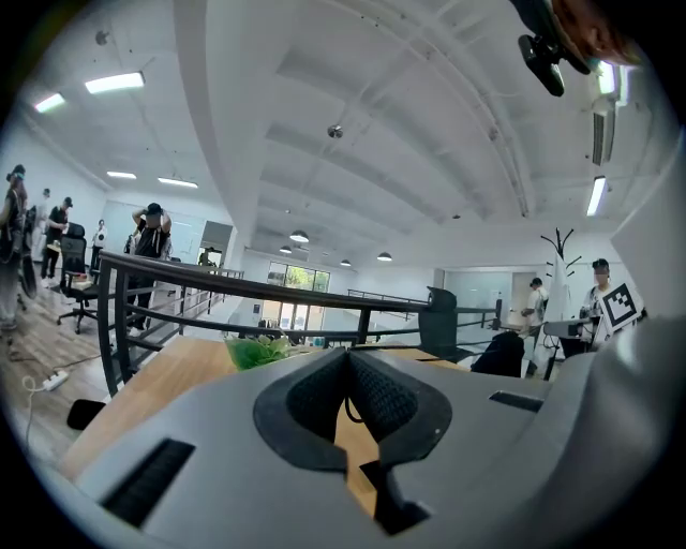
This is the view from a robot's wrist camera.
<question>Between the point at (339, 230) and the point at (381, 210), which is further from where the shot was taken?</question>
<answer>point at (339, 230)</answer>
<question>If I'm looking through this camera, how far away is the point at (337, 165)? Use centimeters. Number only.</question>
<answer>316</answer>
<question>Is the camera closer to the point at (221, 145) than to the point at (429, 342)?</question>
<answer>No.</answer>
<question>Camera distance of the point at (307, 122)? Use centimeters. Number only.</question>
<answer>220</answer>
